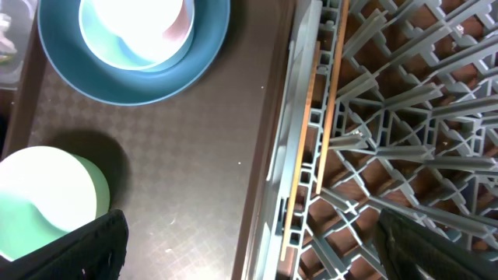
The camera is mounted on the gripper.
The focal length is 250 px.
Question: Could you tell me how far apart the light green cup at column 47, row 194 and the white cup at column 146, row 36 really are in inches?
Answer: 8.9 inches

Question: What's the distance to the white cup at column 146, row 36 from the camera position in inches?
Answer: 8.4 inches

